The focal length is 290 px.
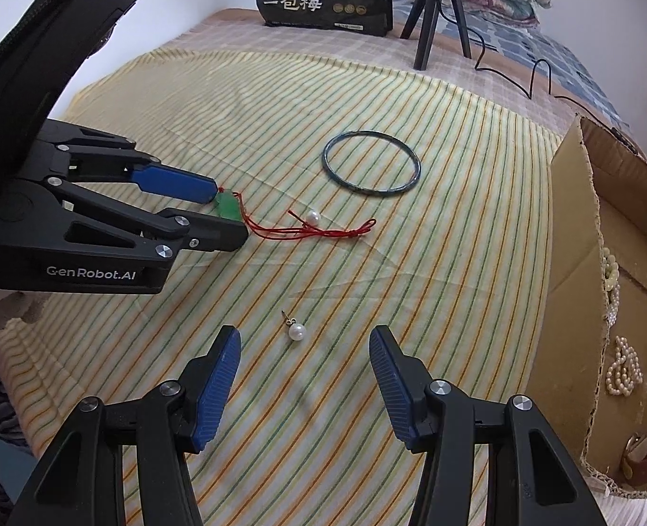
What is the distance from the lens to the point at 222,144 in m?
0.210

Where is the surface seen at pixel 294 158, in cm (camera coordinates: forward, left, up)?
(19.7, 2.0, 7.4)

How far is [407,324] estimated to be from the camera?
141mm

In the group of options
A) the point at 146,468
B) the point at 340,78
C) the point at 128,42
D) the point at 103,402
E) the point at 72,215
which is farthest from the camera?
the point at 128,42

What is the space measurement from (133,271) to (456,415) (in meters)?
0.108

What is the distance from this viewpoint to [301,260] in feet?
0.521

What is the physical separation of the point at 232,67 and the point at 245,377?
34.7cm

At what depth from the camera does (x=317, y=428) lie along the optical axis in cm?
11.8

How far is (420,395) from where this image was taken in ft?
0.244

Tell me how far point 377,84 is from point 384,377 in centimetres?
27.4

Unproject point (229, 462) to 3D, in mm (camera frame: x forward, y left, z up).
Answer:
(109, 42, -94)

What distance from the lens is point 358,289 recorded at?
5.93 inches

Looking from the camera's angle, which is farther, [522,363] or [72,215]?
[522,363]

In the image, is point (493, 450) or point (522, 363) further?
point (522, 363)

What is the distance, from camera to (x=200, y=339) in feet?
0.455

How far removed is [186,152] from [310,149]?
104 millimetres

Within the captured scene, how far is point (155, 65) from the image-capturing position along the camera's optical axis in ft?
1.061

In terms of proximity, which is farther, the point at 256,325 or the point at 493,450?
the point at 256,325

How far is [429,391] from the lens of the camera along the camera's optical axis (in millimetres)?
75

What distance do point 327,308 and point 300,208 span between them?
0.066 meters

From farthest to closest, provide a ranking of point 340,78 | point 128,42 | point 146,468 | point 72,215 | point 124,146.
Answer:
1. point 128,42
2. point 340,78
3. point 124,146
4. point 72,215
5. point 146,468

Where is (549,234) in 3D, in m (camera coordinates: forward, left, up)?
(0.163, -0.164, 0.019)

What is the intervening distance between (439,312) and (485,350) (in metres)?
0.034
